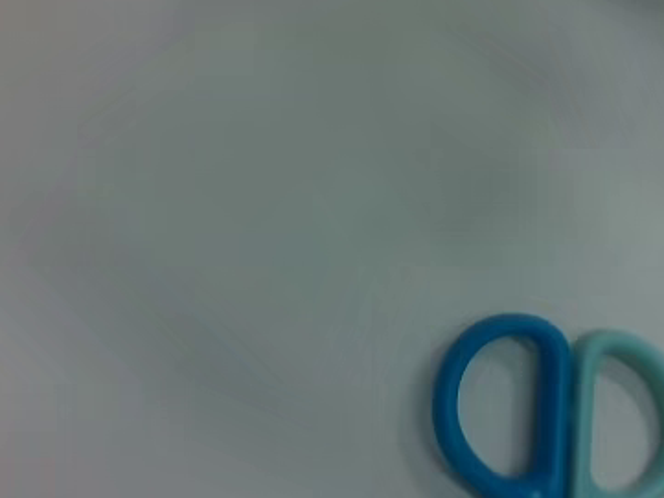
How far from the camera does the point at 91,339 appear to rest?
0.199m

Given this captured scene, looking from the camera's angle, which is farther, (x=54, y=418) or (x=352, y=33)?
(x=352, y=33)

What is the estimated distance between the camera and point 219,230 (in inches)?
8.22

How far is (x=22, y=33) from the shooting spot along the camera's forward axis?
0.676 ft

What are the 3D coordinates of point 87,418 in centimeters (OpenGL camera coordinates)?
(-4.3, -3.0, -19.6)

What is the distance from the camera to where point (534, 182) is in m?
0.227

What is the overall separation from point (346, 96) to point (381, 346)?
0.050 m

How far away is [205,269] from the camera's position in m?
0.207

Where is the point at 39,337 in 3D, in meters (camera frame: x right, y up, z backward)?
(-0.052, -0.016, -0.197)

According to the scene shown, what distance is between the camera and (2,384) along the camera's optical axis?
0.635 ft

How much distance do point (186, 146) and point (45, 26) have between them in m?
0.034

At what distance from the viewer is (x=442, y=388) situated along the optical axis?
21.1 cm

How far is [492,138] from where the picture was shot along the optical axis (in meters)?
0.227

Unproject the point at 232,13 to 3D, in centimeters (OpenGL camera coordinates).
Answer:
(-1.9, 4.6, -21.8)

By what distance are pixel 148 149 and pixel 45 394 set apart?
4.9 centimetres

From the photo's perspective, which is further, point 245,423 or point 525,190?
point 525,190

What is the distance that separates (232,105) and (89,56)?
0.093 ft

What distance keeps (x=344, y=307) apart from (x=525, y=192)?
0.148 feet

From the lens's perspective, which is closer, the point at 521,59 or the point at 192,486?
the point at 192,486

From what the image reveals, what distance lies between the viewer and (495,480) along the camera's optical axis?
20.9cm

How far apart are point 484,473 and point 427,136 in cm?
6.6
